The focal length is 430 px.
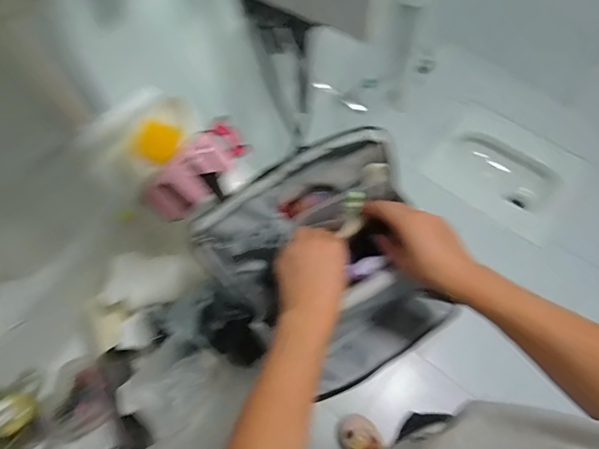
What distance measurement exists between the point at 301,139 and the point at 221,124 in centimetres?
38.1

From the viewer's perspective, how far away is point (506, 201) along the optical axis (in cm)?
167.9

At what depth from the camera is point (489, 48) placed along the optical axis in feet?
7.190

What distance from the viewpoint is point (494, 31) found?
2.087 meters

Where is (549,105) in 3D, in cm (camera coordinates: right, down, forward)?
(106.1, -50.5, 183.8)

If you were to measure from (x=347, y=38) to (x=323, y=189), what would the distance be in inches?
38.95

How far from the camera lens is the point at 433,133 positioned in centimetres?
181.5

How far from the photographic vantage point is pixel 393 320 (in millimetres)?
548

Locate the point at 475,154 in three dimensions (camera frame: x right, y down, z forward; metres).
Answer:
(0.742, -0.294, 1.827)

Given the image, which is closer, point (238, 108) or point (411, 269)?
point (411, 269)

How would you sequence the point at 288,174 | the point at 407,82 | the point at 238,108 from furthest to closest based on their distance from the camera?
the point at 407,82
the point at 238,108
the point at 288,174

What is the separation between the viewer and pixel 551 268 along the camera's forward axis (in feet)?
5.465

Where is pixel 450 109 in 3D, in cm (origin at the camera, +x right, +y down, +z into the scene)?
(62.7, -47.8, 180.3)

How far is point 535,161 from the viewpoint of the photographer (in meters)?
1.807

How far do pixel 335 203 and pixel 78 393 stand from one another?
0.496 m

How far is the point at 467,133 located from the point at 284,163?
160.1cm

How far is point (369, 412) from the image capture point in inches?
56.24

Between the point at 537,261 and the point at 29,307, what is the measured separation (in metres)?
1.660

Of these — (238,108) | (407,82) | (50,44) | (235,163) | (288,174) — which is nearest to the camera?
(288,174)

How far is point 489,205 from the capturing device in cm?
169.4

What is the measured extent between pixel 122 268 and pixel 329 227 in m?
0.325

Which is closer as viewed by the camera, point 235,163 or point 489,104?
point 235,163

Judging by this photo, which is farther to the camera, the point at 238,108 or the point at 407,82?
the point at 407,82
